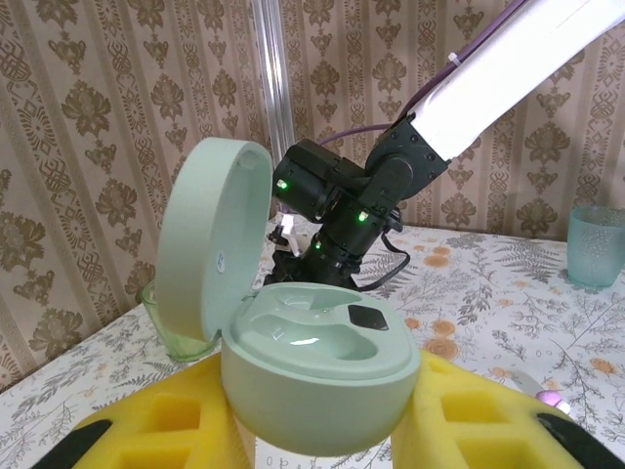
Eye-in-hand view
Prompt: How far away does pixel <359, 79> sit from the point where this was shot? [mm]
Response: 767 millimeters

Prompt: which one closer to camera, pixel <366, 101> or pixel <66, 130>?
Response: pixel <66, 130>

Prompt: Please tell me the depth of pixel <560, 30> as seen from the camera. [mm]
Response: 281 millimeters

Prompt: Hey, which is nearer the camera, pixel <493, 135> or pixel <257, 365>?
Response: pixel <257, 365>

Prompt: Find the distance between pixel <491, 201> and the camera. [mm]
Response: 735 millimeters

Prompt: For the log: distance between pixel <491, 201> and pixel <366, 101>? [mm]
Response: 319 millimeters

